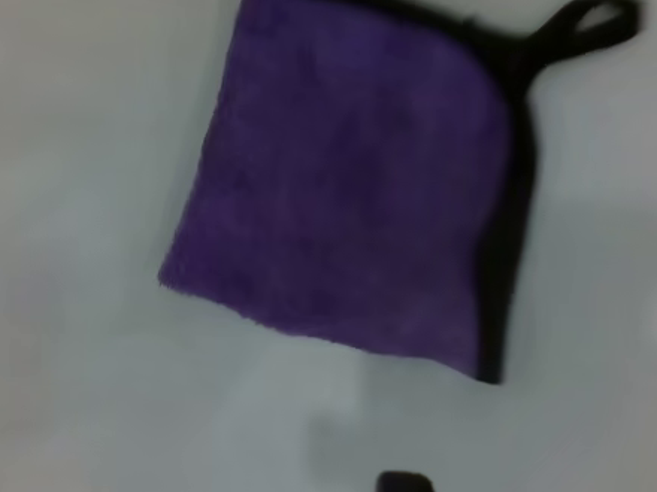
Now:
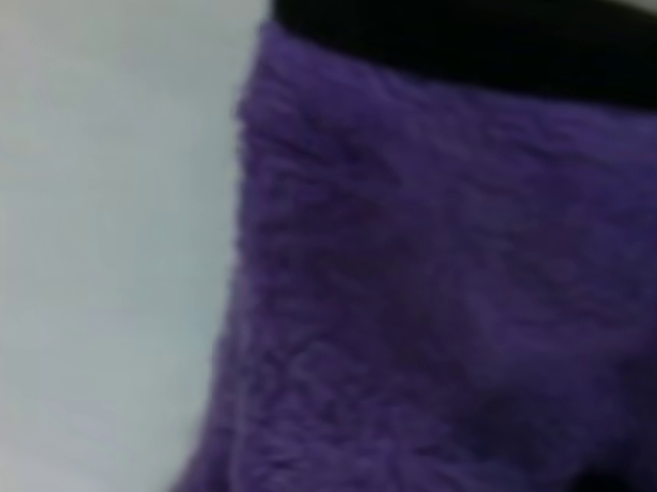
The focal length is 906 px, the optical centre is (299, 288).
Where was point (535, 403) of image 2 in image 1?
[312, 132]
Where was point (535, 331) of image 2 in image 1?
[305, 102]
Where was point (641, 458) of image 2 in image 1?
[356, 144]
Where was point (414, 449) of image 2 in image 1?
[269, 156]
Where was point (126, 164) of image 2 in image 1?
[145, 77]
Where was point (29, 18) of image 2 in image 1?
[105, 30]
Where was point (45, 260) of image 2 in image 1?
[117, 122]
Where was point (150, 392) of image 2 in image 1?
[164, 172]
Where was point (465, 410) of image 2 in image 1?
[287, 140]
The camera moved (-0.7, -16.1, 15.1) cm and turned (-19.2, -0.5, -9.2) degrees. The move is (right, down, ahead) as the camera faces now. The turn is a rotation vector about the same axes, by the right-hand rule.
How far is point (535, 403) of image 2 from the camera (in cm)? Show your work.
In image 1: (312, 132)
Lens distortion: small
Corrected for the turn = (312, 132) rotated by (19.2, 0.5, 9.2) degrees = (377, -207)
Shift in y = -207 - 403 = -610 px
Pixels from centre = -207 - 288 = -495 px
Depth = (focal length * move down - pixels from centre * move ahead) / shift = (906 * (-16.1) - (-495) * 15.1) / (-610) = (-14586.6 - (-7474.5)) / (-610) = -7112.1 / (-610) = 11.7 cm
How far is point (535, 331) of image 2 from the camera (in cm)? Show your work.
In image 1: (305, 102)
Lens distortion: small
Corrected for the turn = (305, 102) rotated by (19.2, 0.5, 9.2) degrees = (375, -246)
Shift in y = -246 - 331 = -577 px
Pixels from centre = -246 - 288 = -534 px
Depth = (focal length * move down - pixels from centre * move ahead) / shift = (906 * (-16.1) - (-534) * 15.1) / (-577) = (-14586.6 - (-8063.4)) / (-577) = -6523.2 / (-577) = 11.3 cm
